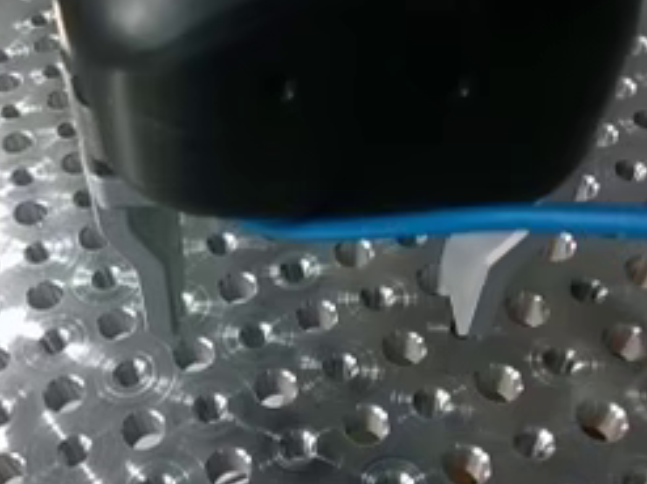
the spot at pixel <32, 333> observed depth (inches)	7
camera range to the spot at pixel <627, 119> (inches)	8
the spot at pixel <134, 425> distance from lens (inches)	6
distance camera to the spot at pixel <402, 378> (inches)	6
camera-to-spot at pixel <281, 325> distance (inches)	7
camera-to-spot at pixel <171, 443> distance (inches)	6
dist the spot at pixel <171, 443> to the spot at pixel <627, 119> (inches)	6
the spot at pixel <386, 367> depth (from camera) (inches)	7
